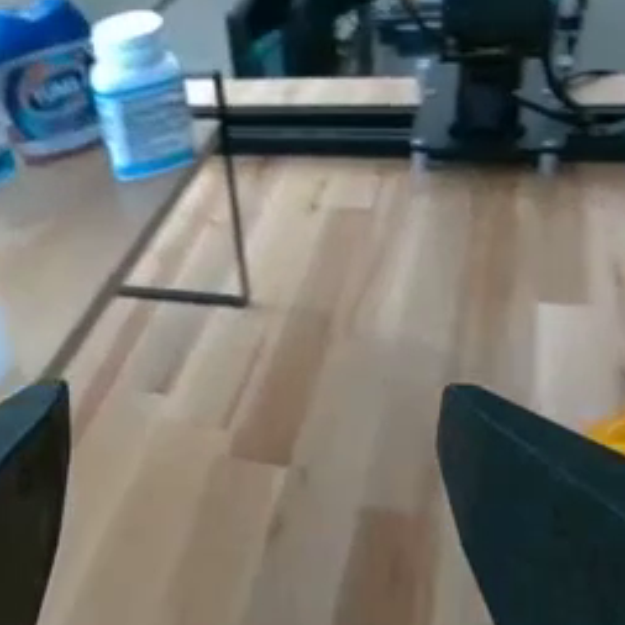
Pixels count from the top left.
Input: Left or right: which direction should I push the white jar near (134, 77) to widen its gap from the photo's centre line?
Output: left
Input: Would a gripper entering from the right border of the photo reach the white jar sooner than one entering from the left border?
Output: no
